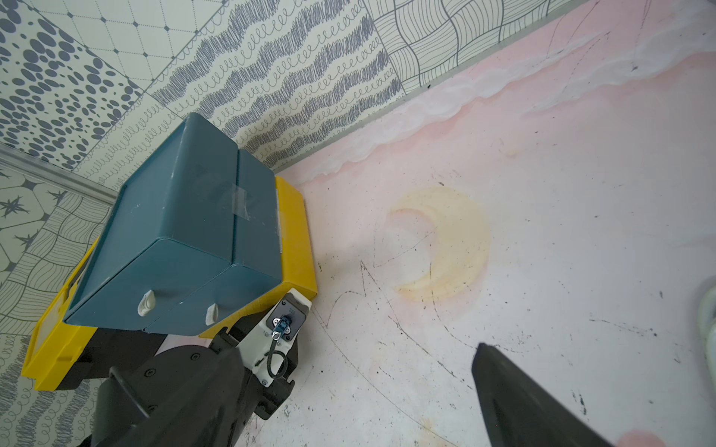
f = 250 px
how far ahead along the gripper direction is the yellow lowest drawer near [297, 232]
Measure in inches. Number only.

11.7

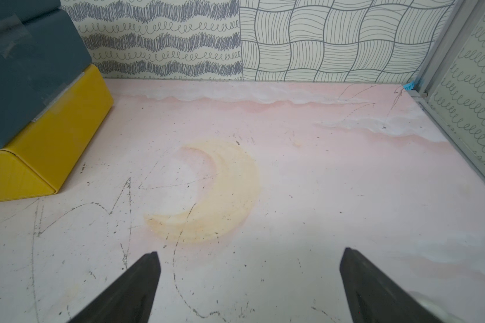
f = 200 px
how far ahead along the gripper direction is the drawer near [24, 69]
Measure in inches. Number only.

6.6

